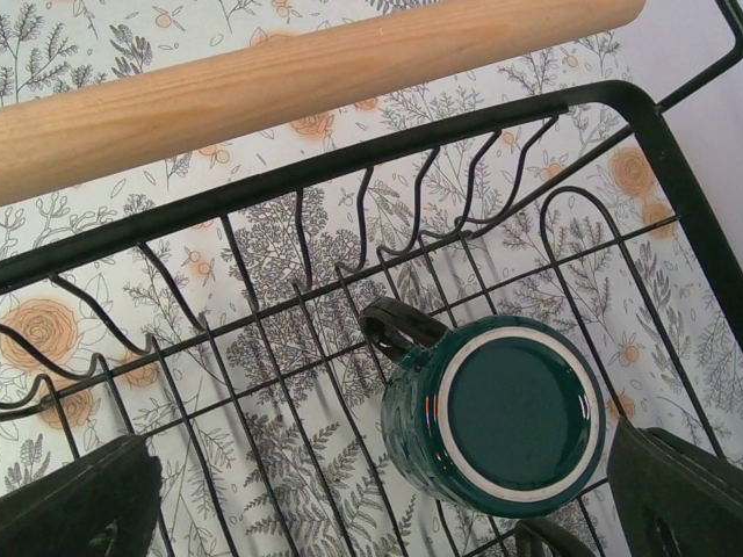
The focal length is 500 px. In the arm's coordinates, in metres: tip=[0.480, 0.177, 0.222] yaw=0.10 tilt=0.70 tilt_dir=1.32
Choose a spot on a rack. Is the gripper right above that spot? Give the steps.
Rack: pixel (274, 192)
Going straight down, the gripper lands at: (302, 411)
Gap right in the image ≈ -0.024 m
Gap up in the image ≈ 0.076 m
Image right, in the arm's axes = (cos(yaw), sin(yaw)) = (cos(0.10), sin(0.10)) = (0.995, 0.100)
Image up, in the arm's axes = (-sin(yaw), cos(yaw)) = (-0.100, 0.995)
Move = gap right × image right + gap up × image up = -0.024 × (0.995, 0.100) + 0.076 × (-0.100, 0.995) = (-0.031, 0.073) m
New position = tip + move = (0.480, 0.177) + (-0.031, 0.073) = (0.449, 0.250) m
Length of the move = √((-0.031)² + 0.073²) = 0.079 m
Lined up (within 0.02 m)? 0.079 ≥ 0.02, so no
